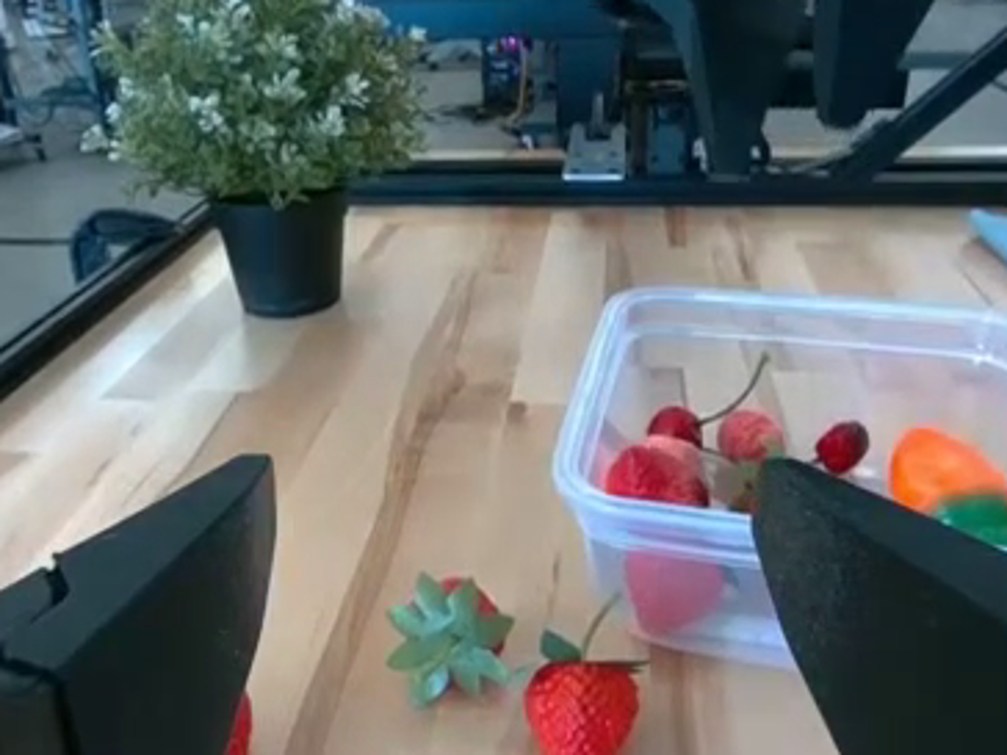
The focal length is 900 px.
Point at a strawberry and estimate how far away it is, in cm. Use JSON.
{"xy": [579, 701], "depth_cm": 25.5}
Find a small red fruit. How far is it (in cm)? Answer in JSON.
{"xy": [845, 441], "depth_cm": 36.2}
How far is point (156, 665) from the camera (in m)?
0.07
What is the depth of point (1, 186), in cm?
349.2
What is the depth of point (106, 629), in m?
0.06
